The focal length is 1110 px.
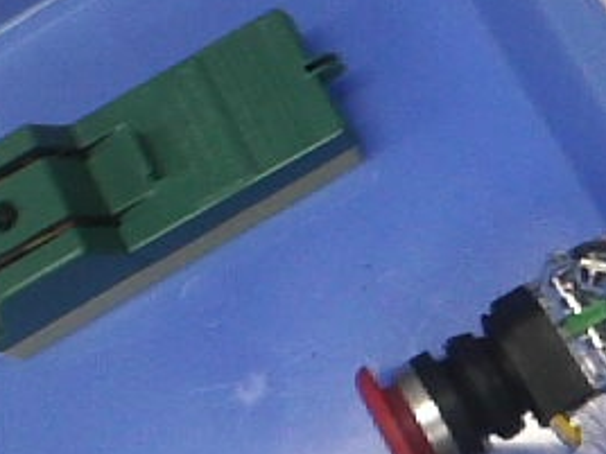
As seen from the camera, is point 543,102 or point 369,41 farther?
point 369,41

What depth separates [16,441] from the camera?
12.89 inches

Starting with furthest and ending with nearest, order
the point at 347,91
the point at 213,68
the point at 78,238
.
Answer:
1. the point at 347,91
2. the point at 213,68
3. the point at 78,238

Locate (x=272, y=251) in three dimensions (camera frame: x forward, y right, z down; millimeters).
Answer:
(322, -9, 7)

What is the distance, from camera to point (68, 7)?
355 mm

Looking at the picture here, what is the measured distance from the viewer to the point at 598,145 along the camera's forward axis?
29.2 centimetres

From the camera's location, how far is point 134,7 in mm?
350

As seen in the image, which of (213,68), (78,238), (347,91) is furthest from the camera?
(347,91)

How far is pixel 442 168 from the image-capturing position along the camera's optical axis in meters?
0.317

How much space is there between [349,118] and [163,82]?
0.183 ft

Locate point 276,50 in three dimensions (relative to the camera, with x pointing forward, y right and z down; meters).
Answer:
(0.305, -0.007, -0.048)

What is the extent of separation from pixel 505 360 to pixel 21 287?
0.125m

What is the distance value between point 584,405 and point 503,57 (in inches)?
4.16

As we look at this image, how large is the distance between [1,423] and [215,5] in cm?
14.3

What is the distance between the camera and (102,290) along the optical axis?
0.312 m

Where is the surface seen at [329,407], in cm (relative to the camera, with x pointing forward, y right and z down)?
(30.9, 0.7, 5.1)

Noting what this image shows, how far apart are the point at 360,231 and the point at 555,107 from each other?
64mm

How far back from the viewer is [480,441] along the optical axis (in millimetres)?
272

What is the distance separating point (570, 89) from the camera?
0.294m

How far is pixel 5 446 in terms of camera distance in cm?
32.8

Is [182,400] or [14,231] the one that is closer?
[14,231]

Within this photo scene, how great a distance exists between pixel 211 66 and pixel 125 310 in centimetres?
7.7

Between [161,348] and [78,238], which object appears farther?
[161,348]
